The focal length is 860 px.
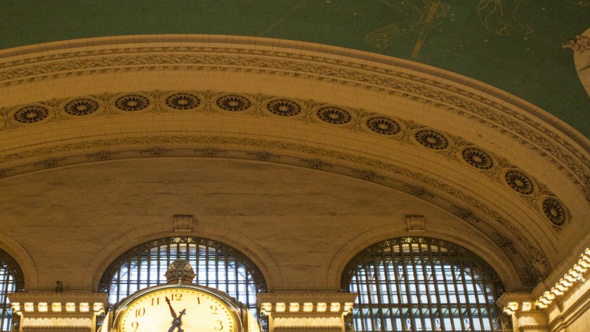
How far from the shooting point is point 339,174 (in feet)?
59.1

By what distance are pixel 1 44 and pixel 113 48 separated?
1897mm

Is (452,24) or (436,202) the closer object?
(452,24)

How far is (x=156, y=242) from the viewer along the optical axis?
16682 millimetres

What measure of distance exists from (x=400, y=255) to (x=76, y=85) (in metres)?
7.18

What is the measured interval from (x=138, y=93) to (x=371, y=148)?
4.82 m

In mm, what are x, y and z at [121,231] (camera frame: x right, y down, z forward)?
(-3407, 1295, 16578)

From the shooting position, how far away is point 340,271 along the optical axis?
16.5 meters

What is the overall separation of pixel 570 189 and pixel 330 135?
4621 mm

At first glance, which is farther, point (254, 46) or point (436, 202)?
point (436, 202)

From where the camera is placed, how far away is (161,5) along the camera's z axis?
46.1 feet

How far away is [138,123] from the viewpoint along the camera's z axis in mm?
17095

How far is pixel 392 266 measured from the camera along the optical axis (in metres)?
17.2

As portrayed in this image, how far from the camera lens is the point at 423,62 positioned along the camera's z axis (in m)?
15.2

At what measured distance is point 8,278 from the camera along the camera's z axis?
16.0 meters

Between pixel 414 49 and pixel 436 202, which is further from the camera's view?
pixel 436 202

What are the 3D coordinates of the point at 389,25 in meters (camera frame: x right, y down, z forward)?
(1.52, -2.29, 14.44)

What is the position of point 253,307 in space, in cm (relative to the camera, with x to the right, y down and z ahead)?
(-77, 264, 1588)

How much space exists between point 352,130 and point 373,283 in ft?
10.00

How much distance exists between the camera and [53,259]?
52.5ft

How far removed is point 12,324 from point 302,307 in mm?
5433
